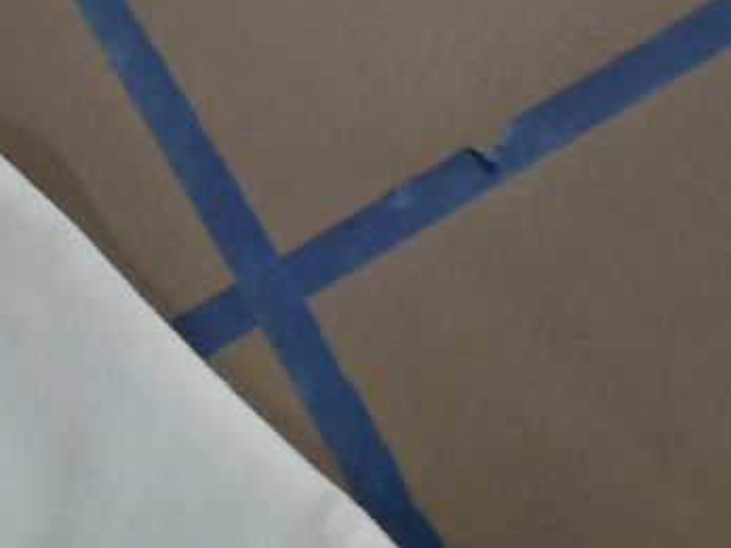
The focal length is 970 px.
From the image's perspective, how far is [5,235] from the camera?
194mm

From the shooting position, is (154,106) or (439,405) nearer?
(439,405)

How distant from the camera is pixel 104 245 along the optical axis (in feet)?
0.63

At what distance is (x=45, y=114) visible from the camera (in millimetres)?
199

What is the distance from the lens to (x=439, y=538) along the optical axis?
17.3 centimetres

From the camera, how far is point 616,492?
171mm

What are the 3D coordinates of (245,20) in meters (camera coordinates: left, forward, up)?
(0.025, 0.200, 0.053)

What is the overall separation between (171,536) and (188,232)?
57mm

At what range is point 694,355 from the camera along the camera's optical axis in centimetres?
17.5

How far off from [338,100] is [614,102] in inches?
2.11

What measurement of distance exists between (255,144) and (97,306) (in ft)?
0.15

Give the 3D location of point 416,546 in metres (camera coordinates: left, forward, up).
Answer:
(-0.009, 0.175, -0.048)

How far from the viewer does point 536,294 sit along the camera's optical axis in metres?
0.18

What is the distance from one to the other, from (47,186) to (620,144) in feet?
0.37

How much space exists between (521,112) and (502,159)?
0.033 feet

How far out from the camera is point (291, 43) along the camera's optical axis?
19.8 cm

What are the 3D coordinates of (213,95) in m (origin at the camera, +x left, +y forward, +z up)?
(0.031, 0.197, 0.036)

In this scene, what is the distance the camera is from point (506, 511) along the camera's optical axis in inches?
6.80

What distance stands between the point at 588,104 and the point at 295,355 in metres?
0.07
